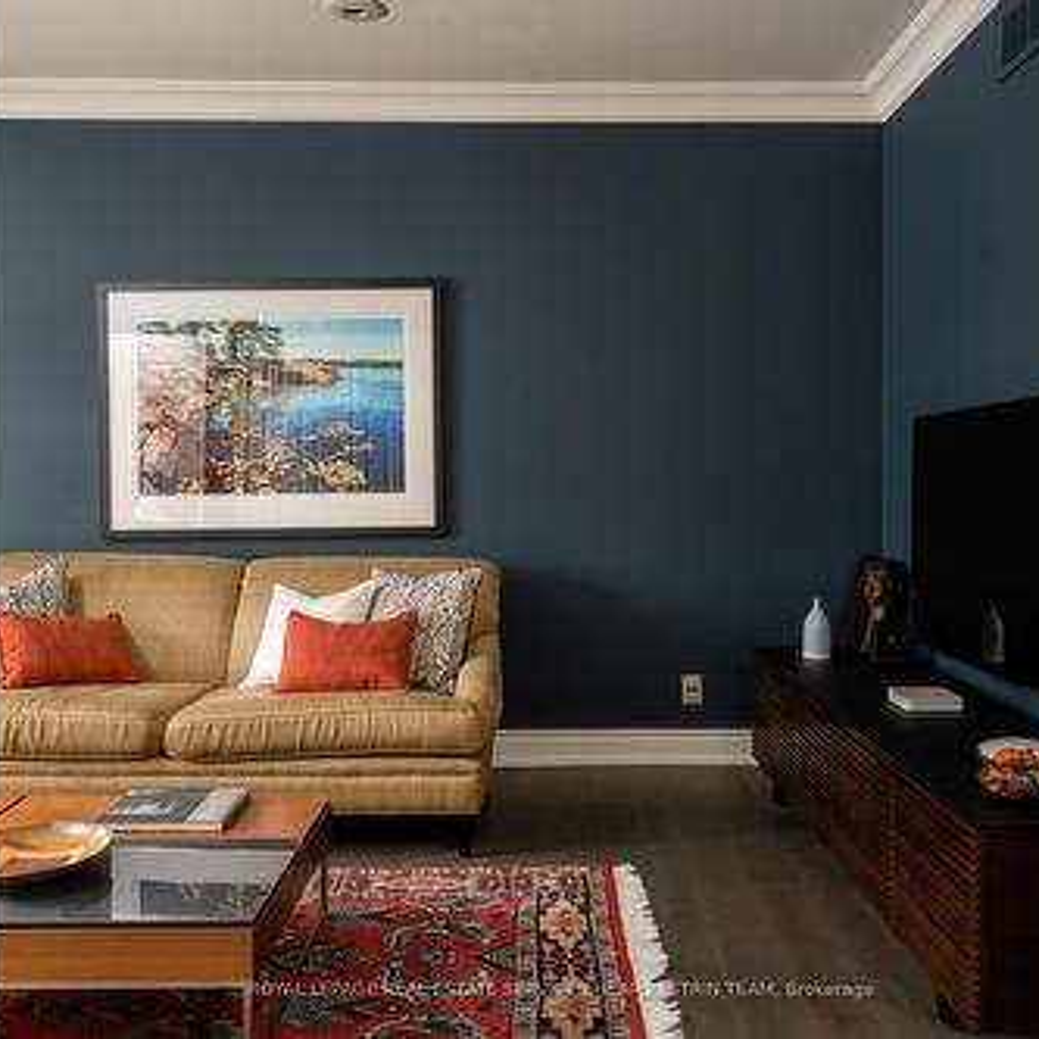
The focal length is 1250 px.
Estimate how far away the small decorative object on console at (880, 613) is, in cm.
452.3
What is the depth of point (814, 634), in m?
4.48
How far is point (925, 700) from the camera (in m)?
3.51
